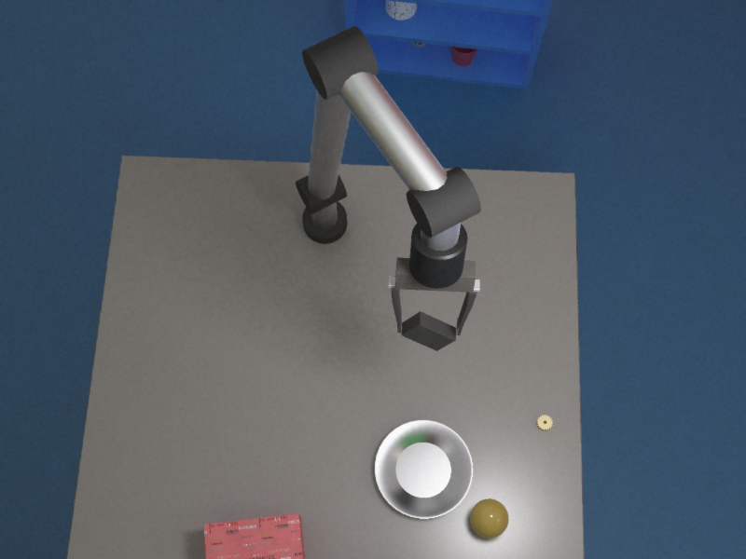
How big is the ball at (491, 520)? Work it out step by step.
Physical size ≈ 6.5 cm
Endpoints: (475, 504), (503, 532)
Apparent size = sqrt((503 - 475)^2 + (532 - 504)^2) = 40 px
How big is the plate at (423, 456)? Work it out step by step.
Physical size ≈ 17.0 cm
Endpoints: (423, 420), (423, 517)
Apparent size = 517 - 420 = 97 px
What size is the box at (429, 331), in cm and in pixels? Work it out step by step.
Physical size ≈ 7.8 cm
Endpoints: (405, 320), (452, 341)
Apparent size = sqrt((452 - 405)^2 + (341 - 320)^2) = 51 px
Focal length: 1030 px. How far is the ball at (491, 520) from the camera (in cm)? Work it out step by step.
Depth = focal length * physical size / apparent size = 1030 * 6.5 / 40 = 167.4 cm
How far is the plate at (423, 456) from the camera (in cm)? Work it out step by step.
Depth = focal length * physical size / apparent size = 1030 * 17.0 / 97 = 180.5 cm
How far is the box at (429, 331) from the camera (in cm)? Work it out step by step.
Depth = focal length * physical size / apparent size = 1030 * 7.8 / 51 = 157.5 cm
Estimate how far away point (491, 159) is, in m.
2.854
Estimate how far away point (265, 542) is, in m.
1.736
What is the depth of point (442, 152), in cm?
286.2
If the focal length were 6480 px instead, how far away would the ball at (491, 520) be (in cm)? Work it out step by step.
Depth = focal length * physical size / apparent size = 6480 * 6.5 / 40 = 1053.0 cm
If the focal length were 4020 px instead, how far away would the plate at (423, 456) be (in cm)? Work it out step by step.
Depth = focal length * physical size / apparent size = 4020 * 17.0 / 97 = 704.5 cm
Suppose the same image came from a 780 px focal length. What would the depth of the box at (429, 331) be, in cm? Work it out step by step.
Depth = focal length * physical size / apparent size = 780 * 7.8 / 51 = 119.3 cm
